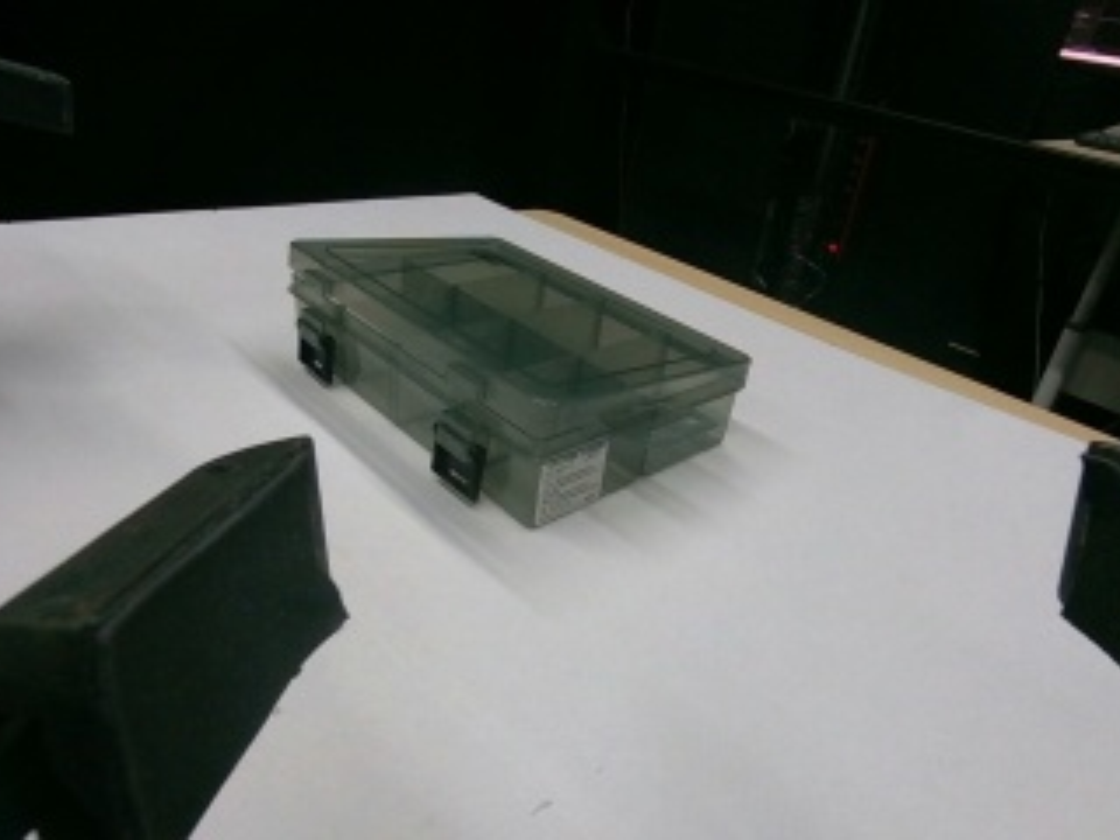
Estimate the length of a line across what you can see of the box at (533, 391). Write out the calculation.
Actual size ≈ 20.5 cm
Opposite edges: (295, 280), (678, 460)
Size in the image = √((678 - 295)² + (460 - 280)²) = 423 px
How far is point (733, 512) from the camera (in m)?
0.326
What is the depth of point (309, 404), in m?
0.352
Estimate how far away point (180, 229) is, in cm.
52.8
